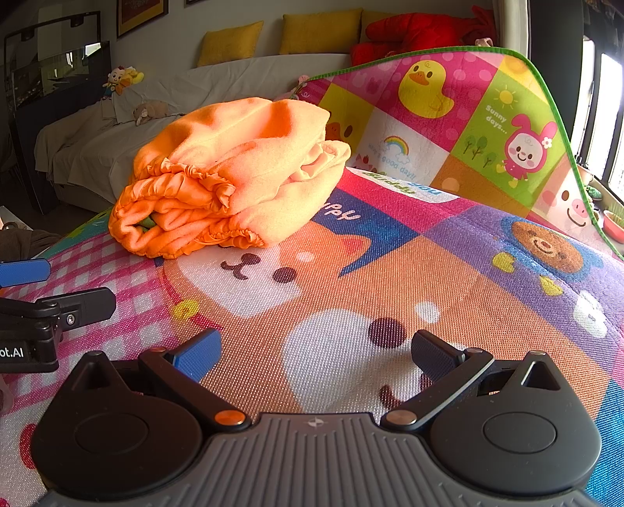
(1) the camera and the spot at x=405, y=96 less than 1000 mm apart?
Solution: Yes
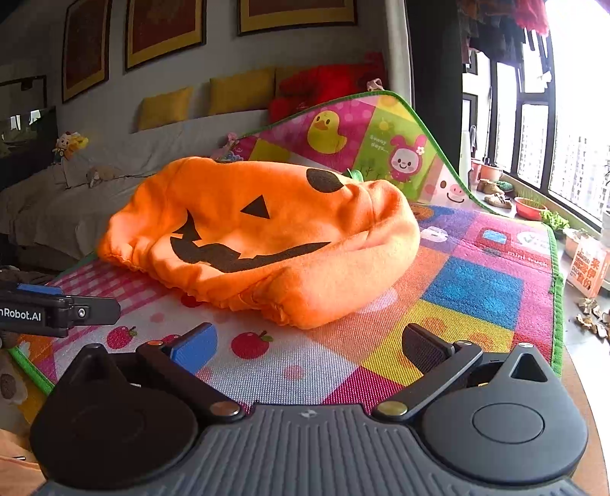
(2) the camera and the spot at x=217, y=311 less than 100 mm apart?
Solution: No
